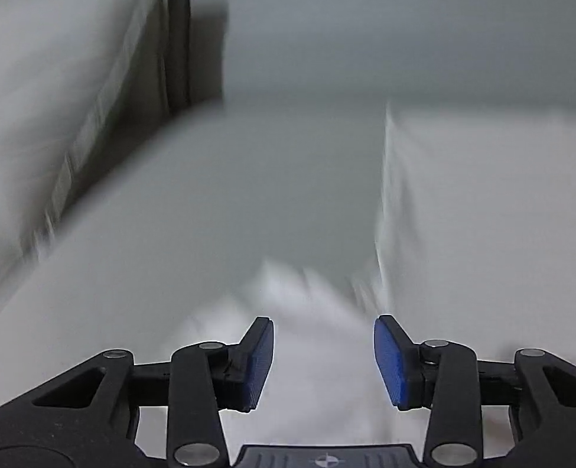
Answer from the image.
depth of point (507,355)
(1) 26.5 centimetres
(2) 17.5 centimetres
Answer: (1) 26.5 centimetres
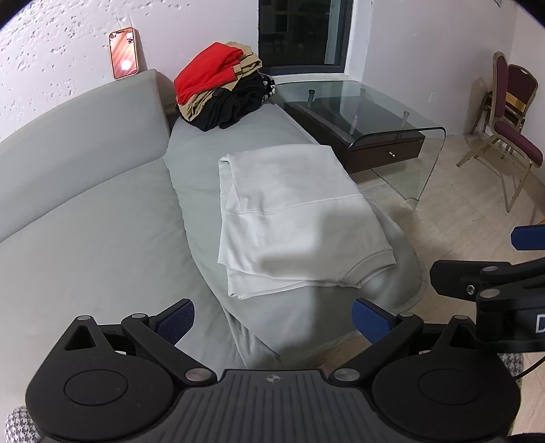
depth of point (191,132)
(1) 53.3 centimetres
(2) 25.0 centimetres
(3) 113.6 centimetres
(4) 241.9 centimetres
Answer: (1) 53.3 centimetres
